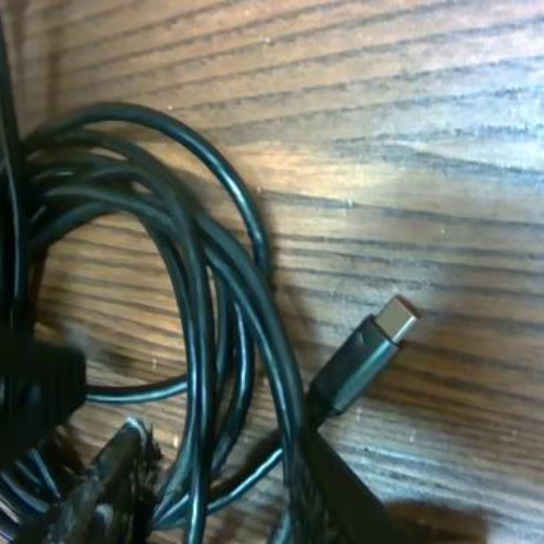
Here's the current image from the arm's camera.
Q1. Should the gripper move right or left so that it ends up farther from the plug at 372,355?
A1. Left

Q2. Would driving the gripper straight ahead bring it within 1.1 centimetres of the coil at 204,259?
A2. No

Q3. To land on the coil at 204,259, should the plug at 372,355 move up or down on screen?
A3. Up

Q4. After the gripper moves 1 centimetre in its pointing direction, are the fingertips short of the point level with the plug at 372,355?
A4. Yes

